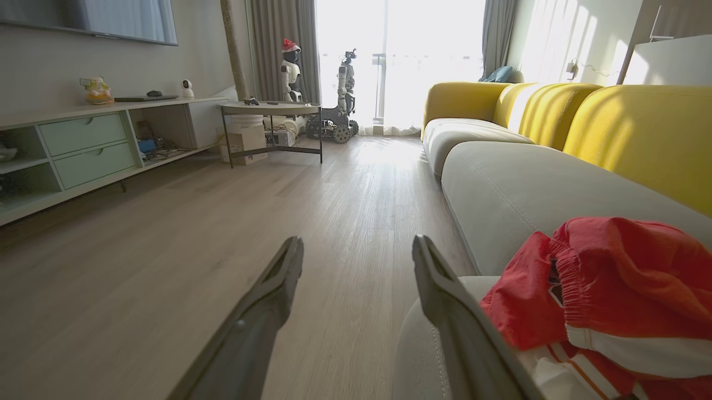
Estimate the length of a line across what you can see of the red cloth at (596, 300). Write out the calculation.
True span ~ 12.3 cm
Opposite edges: (596, 218), (596, 368)
Span in the image = 368 - 218 = 150 px
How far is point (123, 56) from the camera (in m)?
1.78
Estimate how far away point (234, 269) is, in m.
1.01
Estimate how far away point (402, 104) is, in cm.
379.0
